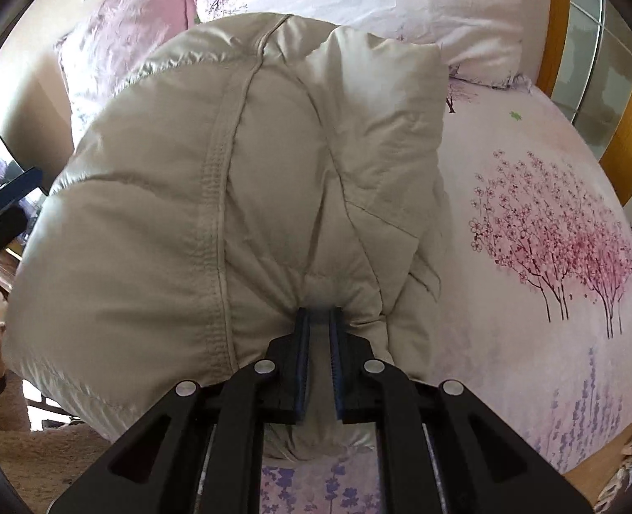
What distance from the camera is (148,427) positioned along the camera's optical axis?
0.046 metres

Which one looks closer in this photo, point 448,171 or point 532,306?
point 532,306

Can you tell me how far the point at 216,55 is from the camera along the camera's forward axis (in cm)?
10.9

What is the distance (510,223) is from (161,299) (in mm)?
244

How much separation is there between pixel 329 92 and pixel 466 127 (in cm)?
22.5

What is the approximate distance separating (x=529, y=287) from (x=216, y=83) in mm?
243

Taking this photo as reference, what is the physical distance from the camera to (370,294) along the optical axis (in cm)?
10.6

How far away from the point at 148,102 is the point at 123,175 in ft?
0.154

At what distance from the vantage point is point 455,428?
0.157 ft

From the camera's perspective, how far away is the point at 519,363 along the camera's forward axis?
12.0 centimetres

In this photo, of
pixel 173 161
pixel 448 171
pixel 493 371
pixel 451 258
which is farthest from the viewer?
pixel 448 171

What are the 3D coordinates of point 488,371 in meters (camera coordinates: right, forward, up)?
(0.109, 0.124, -0.073)

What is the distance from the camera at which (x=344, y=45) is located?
9.1cm

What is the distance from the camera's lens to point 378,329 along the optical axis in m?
0.108

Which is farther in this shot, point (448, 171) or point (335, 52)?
point (448, 171)

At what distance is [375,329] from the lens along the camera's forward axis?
4.23 inches

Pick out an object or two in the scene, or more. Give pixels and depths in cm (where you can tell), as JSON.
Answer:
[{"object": "bed sheet", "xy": [529, 191], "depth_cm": 17.9}, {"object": "floor", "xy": [43, 453]}]

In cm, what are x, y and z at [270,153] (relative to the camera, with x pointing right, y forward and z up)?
(-1.9, 10.0, 4.3)
